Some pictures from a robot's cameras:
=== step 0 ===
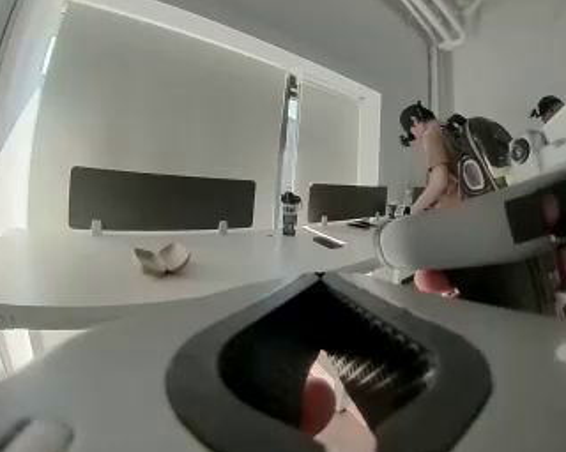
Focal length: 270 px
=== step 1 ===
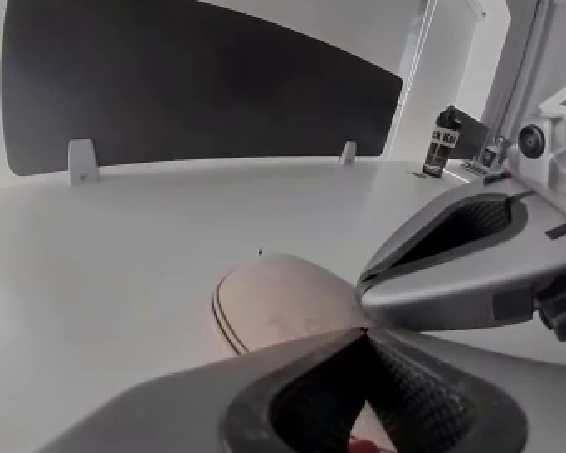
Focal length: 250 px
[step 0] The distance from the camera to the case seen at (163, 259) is 0.82 m.
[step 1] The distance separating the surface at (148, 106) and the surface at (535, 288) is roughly 0.44 m.
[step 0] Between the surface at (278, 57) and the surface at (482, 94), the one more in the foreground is the surface at (278, 57).
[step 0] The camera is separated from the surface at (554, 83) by 1.65 m.
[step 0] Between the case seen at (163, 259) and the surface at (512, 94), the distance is 3.41 m.
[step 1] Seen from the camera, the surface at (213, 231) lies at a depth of 0.29 m.
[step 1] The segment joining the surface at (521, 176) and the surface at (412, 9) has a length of 1.05 m.
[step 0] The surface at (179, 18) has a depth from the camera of 0.99 m.
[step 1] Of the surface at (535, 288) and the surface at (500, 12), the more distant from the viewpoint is the surface at (500, 12).
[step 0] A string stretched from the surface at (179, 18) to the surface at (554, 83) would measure 3.45 m.
